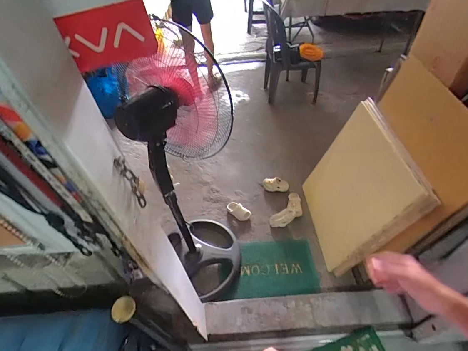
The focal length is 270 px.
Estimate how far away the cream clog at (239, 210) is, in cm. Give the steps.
Edge pixels: (228, 203), (248, 219)
True span ≈ 16.1 cm
Span in pixels = √((248 − 228)² + (219 − 203)²) = 26 px
Distance from the camera = focal length × true span ÷ span in pixels = 270 × 16.1 ÷ 26 = 167.2 cm
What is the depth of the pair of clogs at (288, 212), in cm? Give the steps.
Edge pixels: (298, 194), (271, 227)
True span ≈ 25.8 cm
Span in pixels = √((298 − 271)² + (227 − 194)²) = 43 px
Distance from the camera = focal length × true span ÷ span in pixels = 270 × 25.8 ÷ 43 = 162.0 cm
